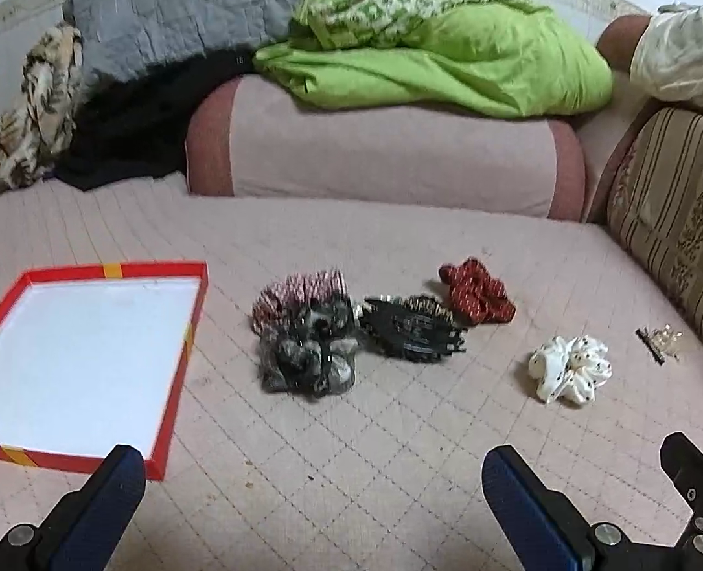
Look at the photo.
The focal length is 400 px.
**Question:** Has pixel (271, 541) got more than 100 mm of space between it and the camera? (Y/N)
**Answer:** Y

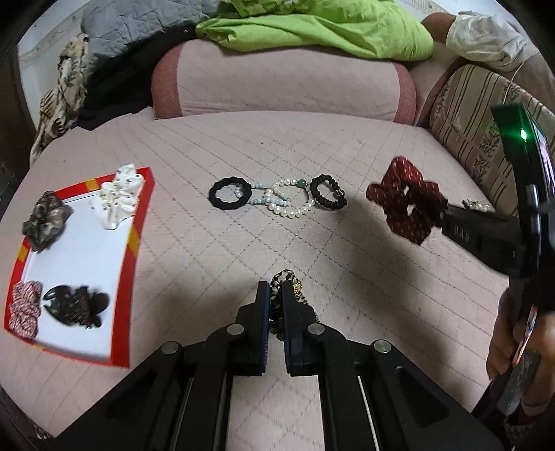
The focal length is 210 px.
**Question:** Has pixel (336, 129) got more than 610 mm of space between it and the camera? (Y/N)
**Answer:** N

